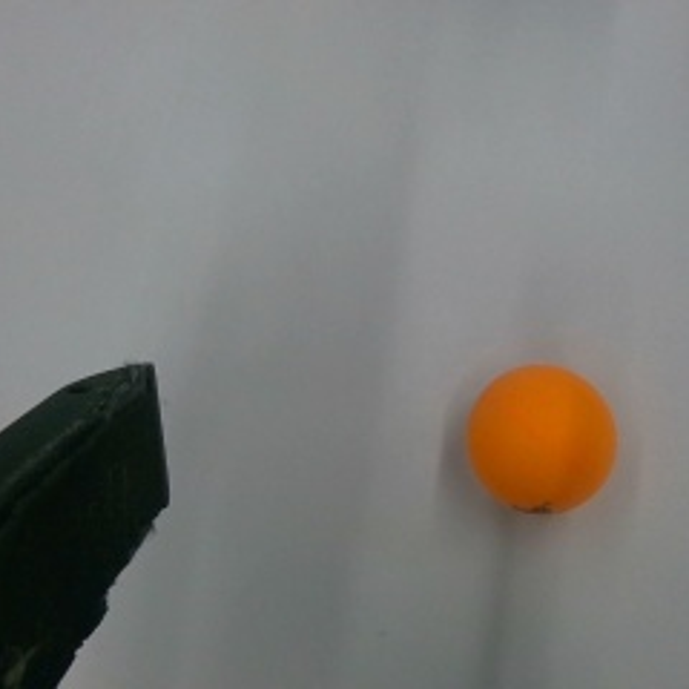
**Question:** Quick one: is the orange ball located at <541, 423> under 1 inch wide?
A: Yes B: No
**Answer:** B

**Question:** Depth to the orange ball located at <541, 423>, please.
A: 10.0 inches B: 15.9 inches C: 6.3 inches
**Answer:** C

